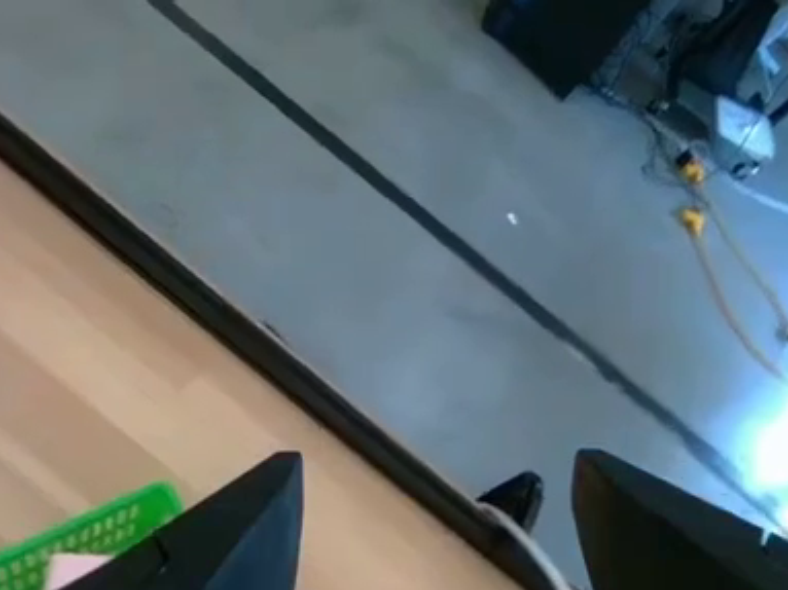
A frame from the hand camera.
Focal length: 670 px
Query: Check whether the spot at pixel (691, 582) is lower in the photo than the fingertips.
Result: Yes.
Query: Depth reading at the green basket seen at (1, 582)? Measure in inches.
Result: The green basket sits about 13.2 inches away.
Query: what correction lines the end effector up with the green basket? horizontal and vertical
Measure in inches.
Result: Slide 8.0 inches to the left and 6.5 inches down.
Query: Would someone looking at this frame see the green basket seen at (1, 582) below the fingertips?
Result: Yes.
